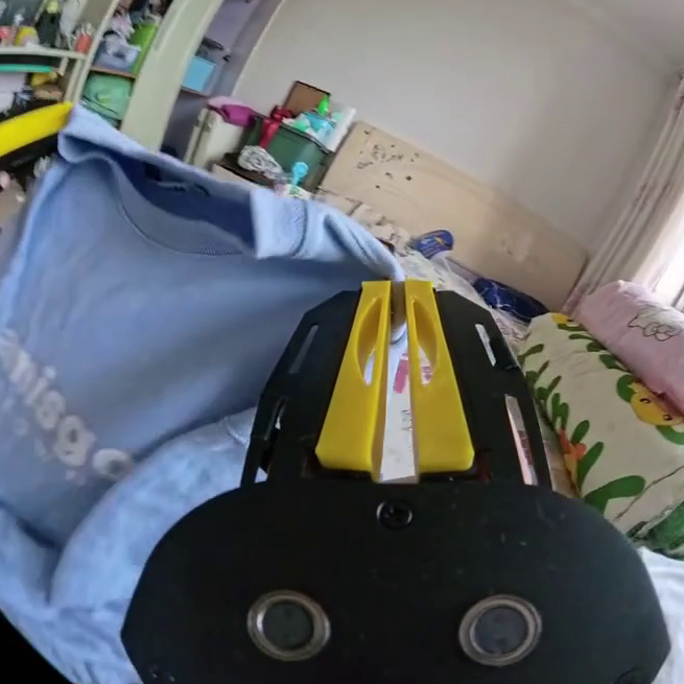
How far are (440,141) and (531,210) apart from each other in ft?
3.260

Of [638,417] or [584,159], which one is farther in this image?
[584,159]

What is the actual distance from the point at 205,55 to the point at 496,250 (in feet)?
11.490

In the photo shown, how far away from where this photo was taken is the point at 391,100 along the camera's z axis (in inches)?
76.74

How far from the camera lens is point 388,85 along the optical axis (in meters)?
1.892

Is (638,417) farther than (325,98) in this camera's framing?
No

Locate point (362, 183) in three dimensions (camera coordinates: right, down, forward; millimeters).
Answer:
(139, -1321, 2253)

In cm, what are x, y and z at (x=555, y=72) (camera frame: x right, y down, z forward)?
(174.2, -227.9, 137.1)

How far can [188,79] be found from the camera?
2.026m

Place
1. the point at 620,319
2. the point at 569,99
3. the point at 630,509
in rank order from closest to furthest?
the point at 630,509
the point at 620,319
the point at 569,99

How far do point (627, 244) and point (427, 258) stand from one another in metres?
1.536

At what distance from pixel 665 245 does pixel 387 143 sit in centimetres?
223.1

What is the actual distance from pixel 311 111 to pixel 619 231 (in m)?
2.685

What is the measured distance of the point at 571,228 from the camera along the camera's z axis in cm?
193.1

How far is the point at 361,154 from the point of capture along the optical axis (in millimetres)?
2178

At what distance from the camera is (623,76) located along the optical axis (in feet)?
3.568

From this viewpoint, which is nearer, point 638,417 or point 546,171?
point 638,417

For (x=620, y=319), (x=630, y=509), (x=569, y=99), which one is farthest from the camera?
(x=569, y=99)

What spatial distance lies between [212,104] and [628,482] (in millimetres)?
3309

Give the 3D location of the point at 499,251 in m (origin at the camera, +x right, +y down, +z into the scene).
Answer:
(1.327, -0.749, 2.181)

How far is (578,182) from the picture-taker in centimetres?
174.3

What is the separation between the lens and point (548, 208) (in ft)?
6.335

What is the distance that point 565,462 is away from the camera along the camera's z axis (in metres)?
0.745
